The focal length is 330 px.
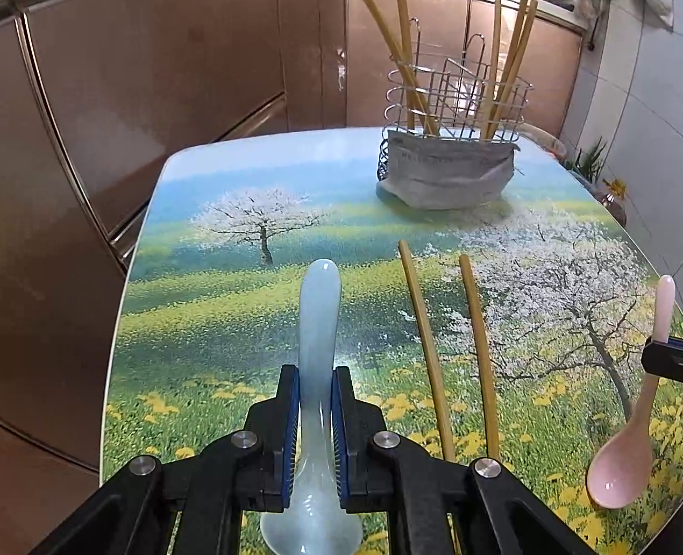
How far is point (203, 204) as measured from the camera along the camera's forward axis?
315 millimetres

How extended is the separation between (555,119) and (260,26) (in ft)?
3.685

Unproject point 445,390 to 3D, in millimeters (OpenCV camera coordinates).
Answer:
(67, 71, 196)

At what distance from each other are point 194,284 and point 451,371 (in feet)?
0.661

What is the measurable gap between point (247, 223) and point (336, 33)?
1004 millimetres

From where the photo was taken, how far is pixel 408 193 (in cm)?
30.0

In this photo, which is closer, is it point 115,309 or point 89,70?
point 89,70

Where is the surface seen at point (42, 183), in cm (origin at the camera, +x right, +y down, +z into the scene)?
(-28.9, -9.7, 21.6)

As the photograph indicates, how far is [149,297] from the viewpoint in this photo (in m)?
0.233

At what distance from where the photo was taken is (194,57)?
0.373m

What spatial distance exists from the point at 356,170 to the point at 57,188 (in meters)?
0.330

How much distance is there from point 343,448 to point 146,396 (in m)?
0.166

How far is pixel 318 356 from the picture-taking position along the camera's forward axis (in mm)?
109

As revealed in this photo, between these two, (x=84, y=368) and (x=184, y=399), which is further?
(x=84, y=368)

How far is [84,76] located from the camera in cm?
21.8

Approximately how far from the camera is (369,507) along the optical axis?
66 millimetres

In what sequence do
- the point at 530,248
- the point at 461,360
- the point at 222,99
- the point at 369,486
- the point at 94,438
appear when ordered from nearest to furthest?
1. the point at 369,486
2. the point at 461,360
3. the point at 530,248
4. the point at 94,438
5. the point at 222,99

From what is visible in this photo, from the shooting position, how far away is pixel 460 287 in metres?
0.253

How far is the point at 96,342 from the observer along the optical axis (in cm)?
33.3

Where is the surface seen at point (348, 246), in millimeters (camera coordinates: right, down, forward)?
(6, -26, 279)

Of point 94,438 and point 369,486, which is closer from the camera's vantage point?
point 369,486

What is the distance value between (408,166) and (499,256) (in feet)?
0.380

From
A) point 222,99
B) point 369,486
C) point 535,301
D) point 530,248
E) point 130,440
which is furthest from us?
point 222,99
